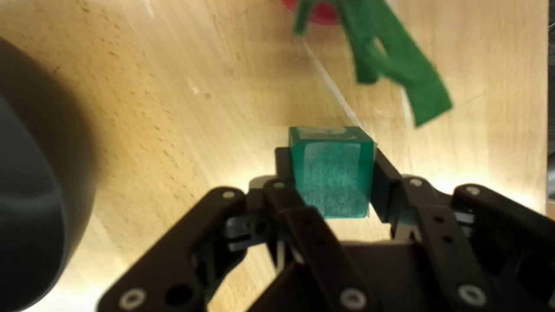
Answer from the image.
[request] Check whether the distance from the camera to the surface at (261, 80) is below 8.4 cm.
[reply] No
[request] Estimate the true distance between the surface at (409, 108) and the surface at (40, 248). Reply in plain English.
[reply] My estimate is 23.8 cm.
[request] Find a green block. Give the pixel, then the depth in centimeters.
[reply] (336, 181), 14.9 cm
